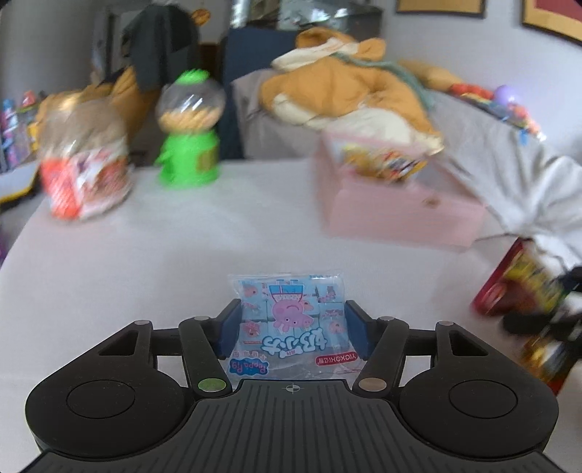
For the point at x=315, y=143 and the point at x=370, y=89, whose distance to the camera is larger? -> the point at x=370, y=89
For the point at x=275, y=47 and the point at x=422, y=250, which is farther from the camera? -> the point at x=275, y=47
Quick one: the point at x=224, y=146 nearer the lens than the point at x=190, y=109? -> no
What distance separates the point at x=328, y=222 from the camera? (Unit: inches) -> 11.3 inches
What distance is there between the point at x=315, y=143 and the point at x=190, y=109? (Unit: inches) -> 24.6 inches
